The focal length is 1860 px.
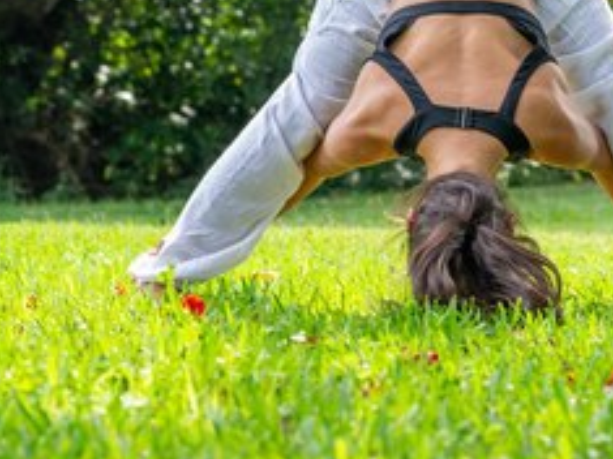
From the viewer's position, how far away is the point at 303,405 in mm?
3715

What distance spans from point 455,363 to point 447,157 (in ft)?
3.38

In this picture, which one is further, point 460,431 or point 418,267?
point 418,267

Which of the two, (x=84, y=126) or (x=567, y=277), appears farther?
(x=84, y=126)

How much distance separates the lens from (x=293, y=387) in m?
3.92

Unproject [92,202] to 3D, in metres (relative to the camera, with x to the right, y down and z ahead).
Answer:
(-2.05, -0.27, 18.16)

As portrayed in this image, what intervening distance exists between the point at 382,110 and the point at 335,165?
0.29 meters

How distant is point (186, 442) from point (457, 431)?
1.68 feet

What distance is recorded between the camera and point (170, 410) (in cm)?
362

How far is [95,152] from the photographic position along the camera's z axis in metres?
20.5

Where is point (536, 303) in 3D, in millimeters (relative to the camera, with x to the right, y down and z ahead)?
(651, 212, 5252)

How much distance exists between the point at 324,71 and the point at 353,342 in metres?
1.30

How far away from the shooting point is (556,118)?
17.4 ft

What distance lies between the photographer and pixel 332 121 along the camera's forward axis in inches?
222

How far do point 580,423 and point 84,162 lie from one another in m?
17.1

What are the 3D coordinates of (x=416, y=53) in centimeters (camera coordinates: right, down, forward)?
(31, -51, 533)

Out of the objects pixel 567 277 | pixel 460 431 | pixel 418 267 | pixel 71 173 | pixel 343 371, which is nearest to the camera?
pixel 460 431

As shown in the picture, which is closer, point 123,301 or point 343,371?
point 343,371

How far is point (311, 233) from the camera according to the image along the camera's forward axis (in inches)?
451

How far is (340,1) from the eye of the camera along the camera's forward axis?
232 inches

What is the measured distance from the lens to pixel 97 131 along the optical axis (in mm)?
20494

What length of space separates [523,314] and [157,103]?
15572 mm

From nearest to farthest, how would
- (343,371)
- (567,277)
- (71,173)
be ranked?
(343,371)
(567,277)
(71,173)
